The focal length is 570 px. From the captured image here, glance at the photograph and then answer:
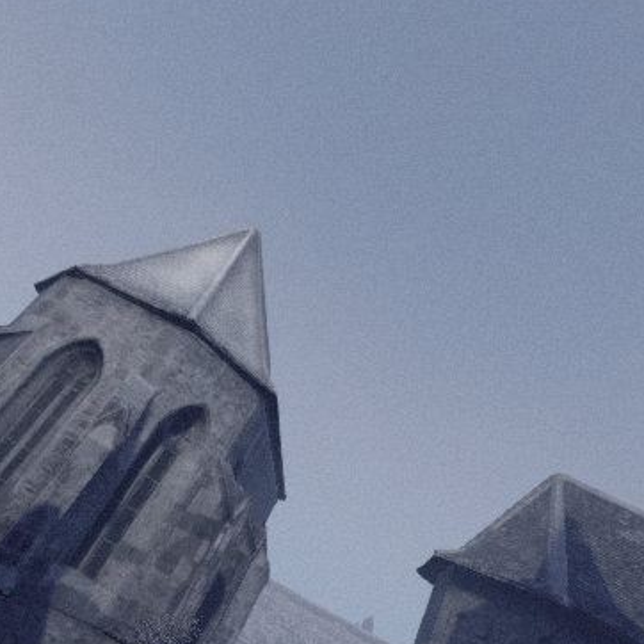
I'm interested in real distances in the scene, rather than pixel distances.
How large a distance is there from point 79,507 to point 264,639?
57.1m

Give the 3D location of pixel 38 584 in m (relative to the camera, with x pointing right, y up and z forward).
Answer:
(-4.72, -4.39, 10.91)

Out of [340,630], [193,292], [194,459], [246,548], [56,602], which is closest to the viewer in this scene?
[56,602]

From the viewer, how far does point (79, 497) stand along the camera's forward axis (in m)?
11.3

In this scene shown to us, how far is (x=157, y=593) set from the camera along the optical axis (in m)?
11.9

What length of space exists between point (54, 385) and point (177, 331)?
2.56 m

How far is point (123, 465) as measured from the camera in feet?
38.7

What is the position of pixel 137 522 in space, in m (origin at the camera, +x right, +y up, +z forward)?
(-3.57, -3.92, 12.42)

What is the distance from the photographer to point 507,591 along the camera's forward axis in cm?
1579

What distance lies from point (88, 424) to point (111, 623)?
3.66 m

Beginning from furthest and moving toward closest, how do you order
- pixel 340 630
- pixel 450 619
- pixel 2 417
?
1. pixel 340 630
2. pixel 450 619
3. pixel 2 417

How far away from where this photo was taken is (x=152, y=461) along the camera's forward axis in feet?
41.8

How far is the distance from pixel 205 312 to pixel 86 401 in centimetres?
301

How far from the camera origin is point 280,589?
68207 millimetres

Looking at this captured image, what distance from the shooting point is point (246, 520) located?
12612 mm

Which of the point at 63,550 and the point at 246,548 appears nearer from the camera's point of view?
the point at 63,550

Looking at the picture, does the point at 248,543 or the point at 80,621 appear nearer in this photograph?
the point at 80,621

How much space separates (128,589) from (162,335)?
485 centimetres

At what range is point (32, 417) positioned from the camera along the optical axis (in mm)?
12181

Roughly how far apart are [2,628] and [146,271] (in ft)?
23.4

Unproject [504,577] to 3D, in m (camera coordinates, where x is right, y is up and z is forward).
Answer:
(4.96, -6.73, 15.44)

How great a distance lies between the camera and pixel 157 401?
1222 centimetres
